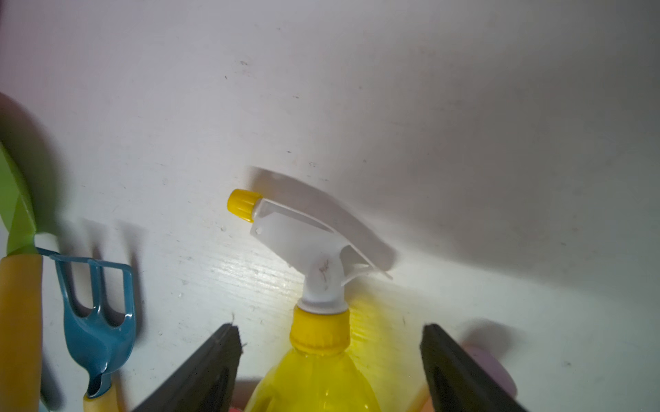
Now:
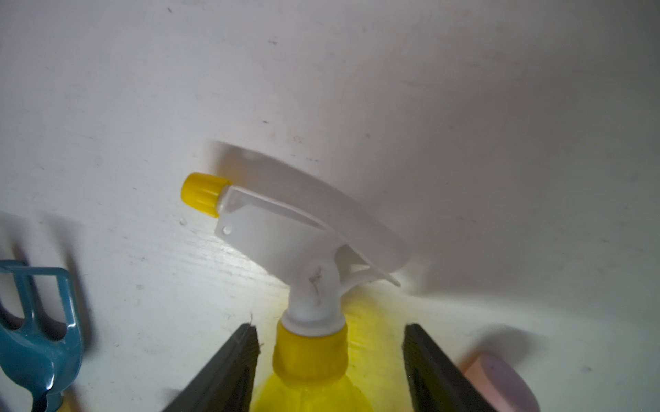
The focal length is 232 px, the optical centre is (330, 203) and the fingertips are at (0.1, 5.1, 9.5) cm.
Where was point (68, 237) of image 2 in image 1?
[135, 240]
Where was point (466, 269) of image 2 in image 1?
[447, 267]
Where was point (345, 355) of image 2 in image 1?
[347, 334]
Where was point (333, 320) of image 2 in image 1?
[338, 303]
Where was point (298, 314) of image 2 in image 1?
[310, 296]
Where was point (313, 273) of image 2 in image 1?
[322, 265]
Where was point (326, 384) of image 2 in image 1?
[331, 352]
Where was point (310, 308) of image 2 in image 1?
[320, 291]
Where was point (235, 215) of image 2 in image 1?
[265, 219]
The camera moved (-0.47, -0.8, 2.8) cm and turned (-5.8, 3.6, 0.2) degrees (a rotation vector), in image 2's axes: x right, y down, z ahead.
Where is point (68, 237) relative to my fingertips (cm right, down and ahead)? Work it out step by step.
In image 1: (135, 240)
Lens distortion: small
With the camera's turn undone = (135, 240) rotated by (5.8, -3.6, -0.2) degrees = (111, 218)
Shift in x = 111 - 68 = 43 px
Pixels from centre = 111 - 330 = -219 px
Depth = (focal length * move right - pixels from centre * move ahead) / shift = (232 * (-0.47) - (-219) * 2.8) / 43 = (-109.04 - (-613.2)) / 43 = 504.16 / 43 = 11.7 cm
Right of the camera = (x - centre x) * depth / focal length = (68 - 330) * 11.7 / 232 = -13.2 cm
Down from the camera = (y - centre y) * depth / focal length = (237 - 203) * 11.7 / 232 = 1.7 cm
From the fingertips = (right, down, depth) - fingertips = (-13.2, 1.7, 11.7) - (0.1, 5.1, 9.5) = (-13.3, -3.4, 2.2) cm
Would the fingertips close on that exact spot? no
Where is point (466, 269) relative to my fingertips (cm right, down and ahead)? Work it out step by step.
In image 1: (447, 267)
Lens distortion: small
With the camera's turn undone = (447, 267) rotated by (5.8, -3.6, -0.2) degrees = (427, 241)
Shift in x = 427 - 466 = -39 px
Pixels from centre = 427 - 330 = 97 px
Depth = (focal length * move right - pixels from centre * move ahead) / shift = (232 * (-0.47) - 97 * 2.8) / (-39) = (-109.04 - 271.6) / (-39) = -380.64 / (-39) = 9.8 cm
Right of the camera ~ 5.7 cm
Down from the camera ~ 2.6 cm
From the fingertips = (right, down, depth) - fingertips = (5.7, 2.6, 9.8) - (0.1, 5.1, 9.5) = (5.6, -2.5, 0.3) cm
Would the fingertips close on that exact spot? no
